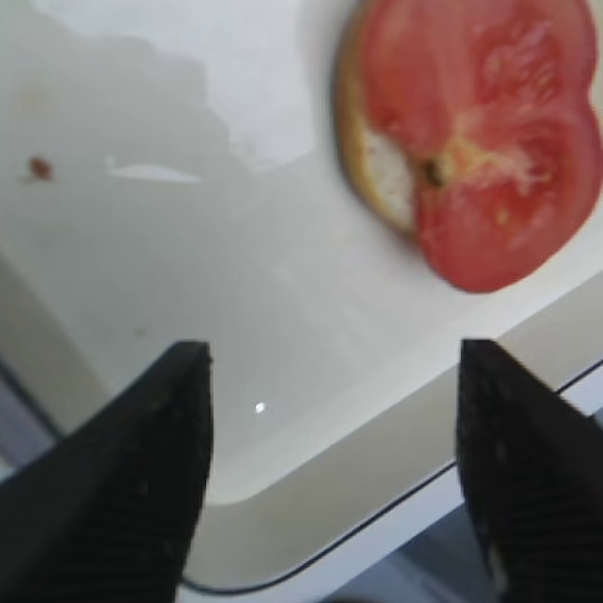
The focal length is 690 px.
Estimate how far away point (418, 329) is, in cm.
22.0
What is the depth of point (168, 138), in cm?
16.2
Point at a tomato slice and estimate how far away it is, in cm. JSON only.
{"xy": [479, 53], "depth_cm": 16.0}
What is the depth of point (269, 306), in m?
0.192
